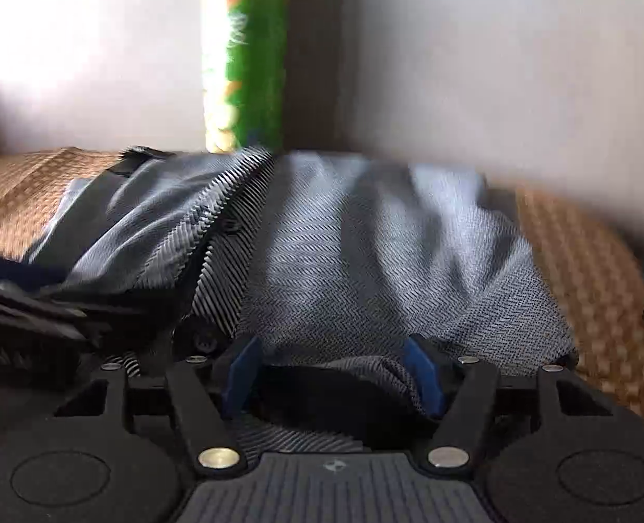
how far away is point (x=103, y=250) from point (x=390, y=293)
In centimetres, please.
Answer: About 14.6 cm, straight-line.
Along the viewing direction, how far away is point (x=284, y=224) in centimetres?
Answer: 18.8 cm.
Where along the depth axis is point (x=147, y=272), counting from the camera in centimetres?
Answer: It's roughly 16.2 cm from the lens.
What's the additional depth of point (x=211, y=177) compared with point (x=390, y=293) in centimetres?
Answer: 5.1 cm farther.
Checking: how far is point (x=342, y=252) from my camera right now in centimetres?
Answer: Approximately 17.2 cm.
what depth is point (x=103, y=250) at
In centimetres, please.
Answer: About 17.9 cm.
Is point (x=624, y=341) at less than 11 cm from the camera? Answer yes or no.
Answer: no
